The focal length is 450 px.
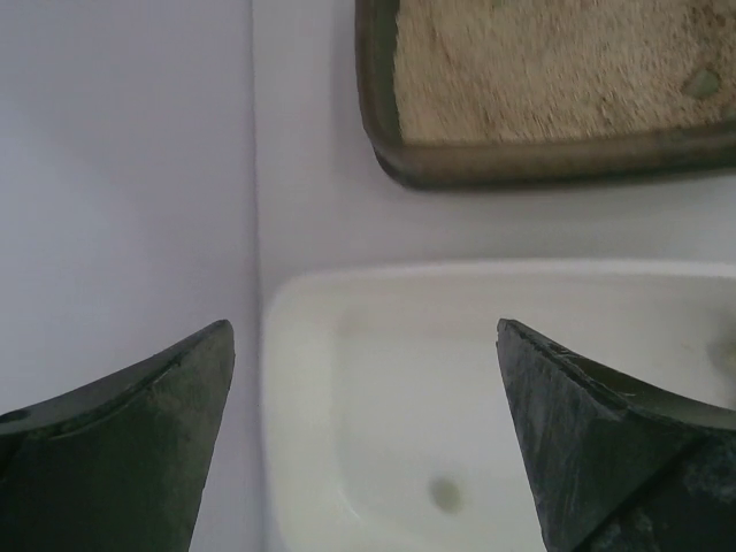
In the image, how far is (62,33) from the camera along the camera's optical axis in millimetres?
405

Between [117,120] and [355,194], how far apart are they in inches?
10.02

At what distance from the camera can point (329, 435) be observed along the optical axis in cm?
54.1

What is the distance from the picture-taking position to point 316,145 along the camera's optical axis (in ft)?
1.761

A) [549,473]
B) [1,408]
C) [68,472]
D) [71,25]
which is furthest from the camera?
[71,25]

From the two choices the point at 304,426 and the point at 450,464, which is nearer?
the point at 450,464

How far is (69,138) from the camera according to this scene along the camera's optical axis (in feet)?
1.349

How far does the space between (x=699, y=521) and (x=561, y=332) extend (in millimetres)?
354

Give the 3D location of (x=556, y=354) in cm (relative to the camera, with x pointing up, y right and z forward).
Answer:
(-1.9, 4.5, 10.9)

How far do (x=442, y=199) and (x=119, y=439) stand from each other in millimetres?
402

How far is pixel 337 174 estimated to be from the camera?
0.522 m

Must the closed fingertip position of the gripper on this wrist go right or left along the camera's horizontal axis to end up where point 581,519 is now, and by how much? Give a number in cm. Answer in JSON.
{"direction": "right", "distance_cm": 4.6}

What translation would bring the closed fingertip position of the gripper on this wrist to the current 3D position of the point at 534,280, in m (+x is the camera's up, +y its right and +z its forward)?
(0.016, 0.147, 0.248)

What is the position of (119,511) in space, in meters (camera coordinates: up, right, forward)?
(-0.043, -0.047, 0.082)

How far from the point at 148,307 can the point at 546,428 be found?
46.7 cm

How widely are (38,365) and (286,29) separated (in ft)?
1.515

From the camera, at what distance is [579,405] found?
3.60 inches

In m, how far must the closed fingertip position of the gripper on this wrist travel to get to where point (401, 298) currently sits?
0.332

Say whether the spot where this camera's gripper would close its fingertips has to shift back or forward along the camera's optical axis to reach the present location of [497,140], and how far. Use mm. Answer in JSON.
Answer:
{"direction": "forward", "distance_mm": 246}

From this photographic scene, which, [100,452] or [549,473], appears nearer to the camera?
[100,452]

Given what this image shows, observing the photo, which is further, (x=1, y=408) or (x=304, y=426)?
(x=304, y=426)

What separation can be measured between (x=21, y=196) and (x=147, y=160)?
0.412 ft

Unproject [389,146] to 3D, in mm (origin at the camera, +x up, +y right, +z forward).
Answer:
(104, 14, 358)

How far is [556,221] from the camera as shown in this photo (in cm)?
39.3

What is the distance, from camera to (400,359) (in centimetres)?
48.6

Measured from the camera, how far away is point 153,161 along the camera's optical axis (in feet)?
1.579

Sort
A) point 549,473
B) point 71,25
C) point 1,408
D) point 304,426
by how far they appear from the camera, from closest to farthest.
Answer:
point 549,473
point 1,408
point 71,25
point 304,426
